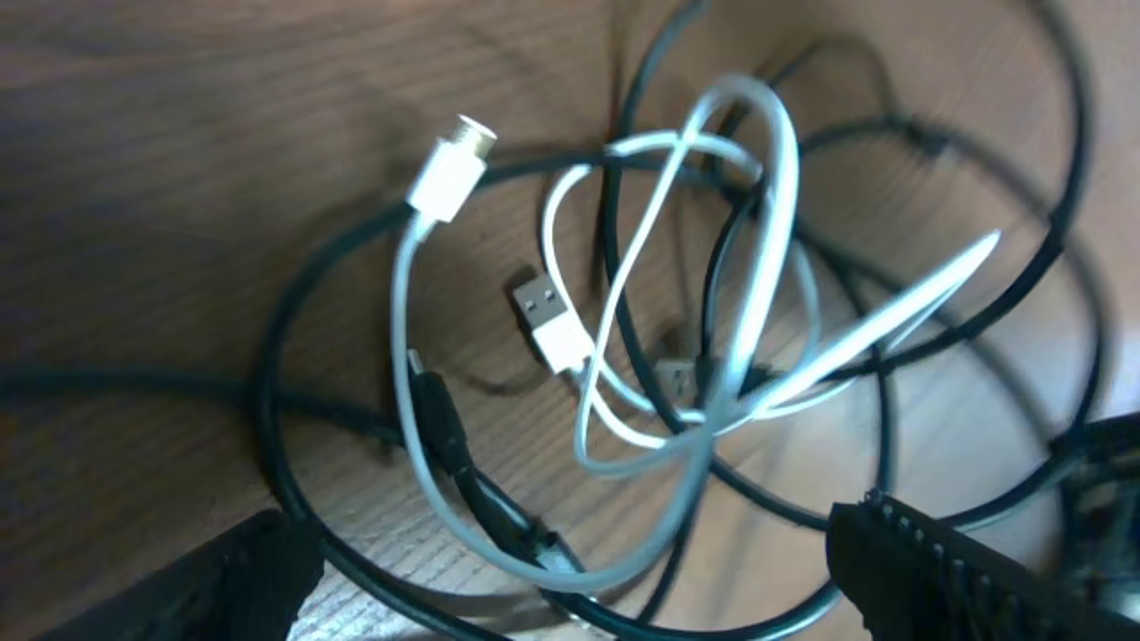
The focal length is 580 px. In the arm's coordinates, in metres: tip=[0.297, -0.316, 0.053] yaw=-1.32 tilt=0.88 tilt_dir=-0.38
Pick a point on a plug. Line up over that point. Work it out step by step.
Plug: at (563, 344)
Where the gripper would land: (437, 499)
Offset right in the image: about 0.033 m
Offset up in the image: about 0.041 m
Image right, in the arm's axes = (cos(yaw), sin(yaw)) = (cos(-1.32), sin(-1.32)) = (0.248, -0.969)
Image up, in the arm's axes = (-sin(yaw), cos(yaw)) = (0.969, 0.248)
Move = offset right * image right + offset up * image up = 0.033 * (0.248, -0.969) + 0.041 * (0.969, 0.248) = (0.048, -0.022) m
Target = tip + move = (0.297, -0.316) + (0.048, -0.022) = (0.345, -0.338) m
Distance to move = sqrt(0.048^2 + (-0.022)^2) = 0.053 m
Lined up already (within 0.02 m)? 0.053 >= 0.02, so no
